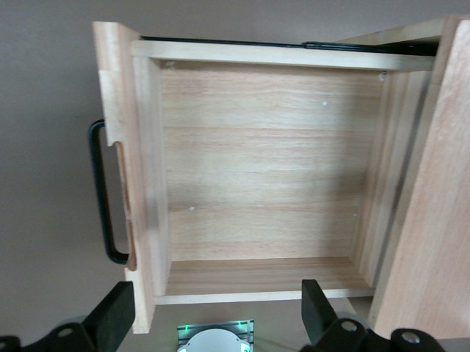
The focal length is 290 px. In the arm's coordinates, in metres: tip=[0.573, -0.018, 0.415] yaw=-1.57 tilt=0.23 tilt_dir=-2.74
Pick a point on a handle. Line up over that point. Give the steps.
Handle: at (118, 257)
Going straight down, the gripper lands at: (211, 161)
Error right in the picture ≈ -0.111 m
Error up in the picture ≈ -0.094 m
Picture right, in the arm's axes = (cos(yaw), sin(yaw)) = (cos(-1.57), sin(-1.57)) = (0.001, -1.000)
Picture up, in the arm's axes = (-sin(yaw), cos(yaw)) = (1.000, 0.001)
Move = error right × picture right + error up × picture up = -0.111 × (0.001, -1.000) + (-0.094) × (1.000, 0.001) = (-0.094, 0.111) m
Target = tip + move = (0.573, -0.018) + (-0.094, 0.111) = (0.479, 0.093) m
Length of the move = √((-0.094)² + 0.111²) = 0.145 m
Lined up before moving (within 0.02 m)? 0.145 ≥ 0.02, so no
